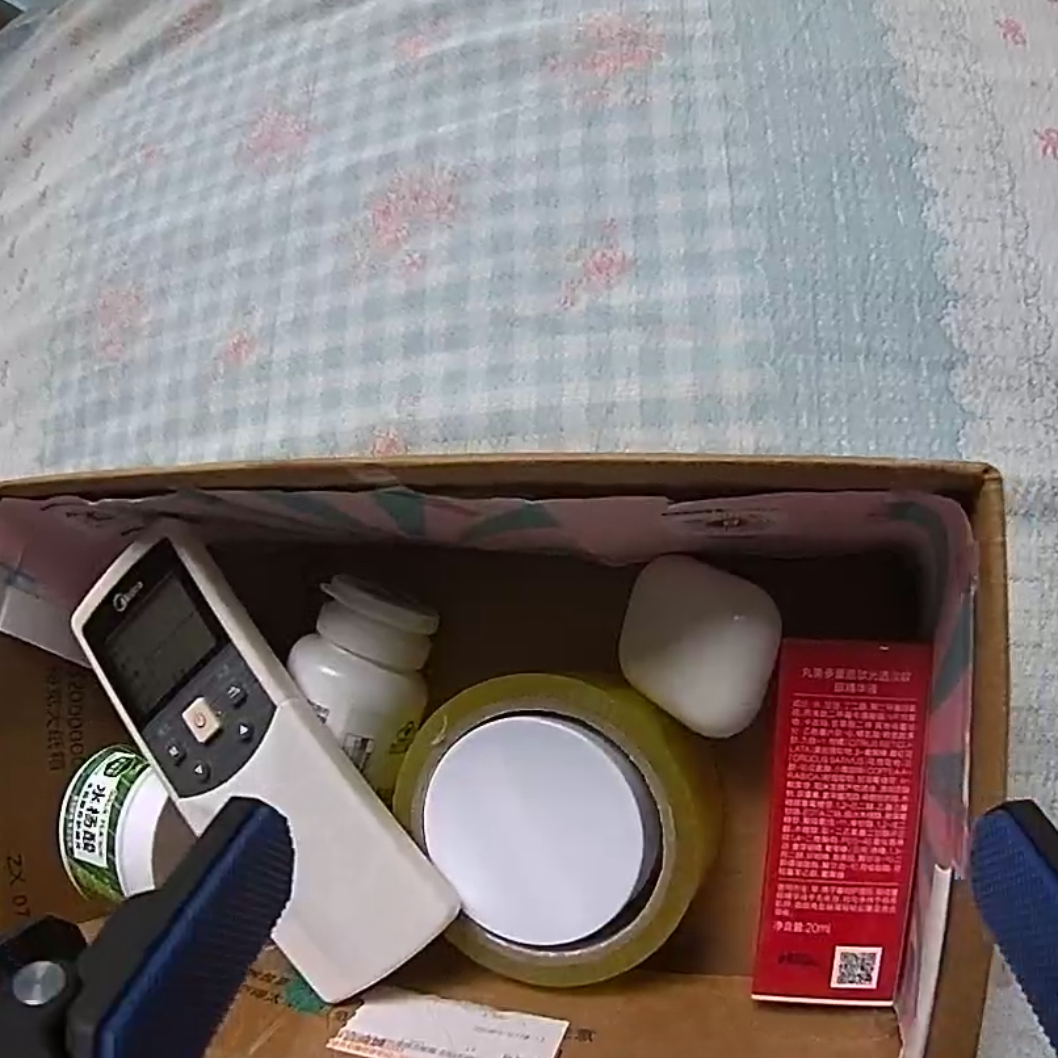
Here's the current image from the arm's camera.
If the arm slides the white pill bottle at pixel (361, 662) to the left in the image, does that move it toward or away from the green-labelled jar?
toward

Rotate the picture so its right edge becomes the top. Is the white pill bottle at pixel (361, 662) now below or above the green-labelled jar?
above

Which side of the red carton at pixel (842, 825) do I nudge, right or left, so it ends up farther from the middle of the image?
left

